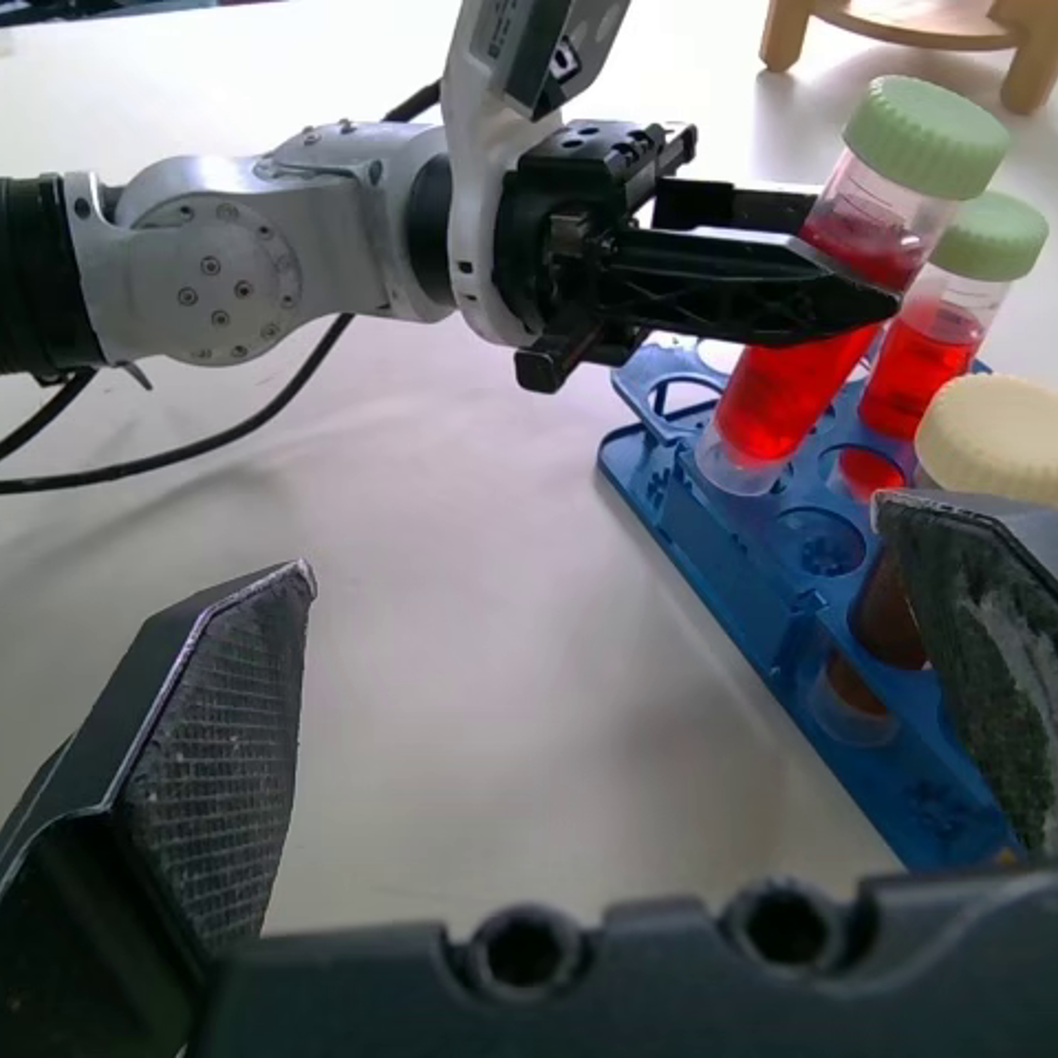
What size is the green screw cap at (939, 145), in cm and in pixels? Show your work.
Actual span ≈ 3.2 cm
Opposite edges: (861, 106), (993, 172)
Apparent span = √((993 − 861)² + (172 − 106)²) = 148 px
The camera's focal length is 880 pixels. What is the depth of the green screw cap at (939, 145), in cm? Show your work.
Depth = focal length × actual span ÷ apparent span = 880 × 3.2 ÷ 148 = 19.0 cm
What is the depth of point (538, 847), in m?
0.237
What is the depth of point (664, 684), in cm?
27.6
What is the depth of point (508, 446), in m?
0.346
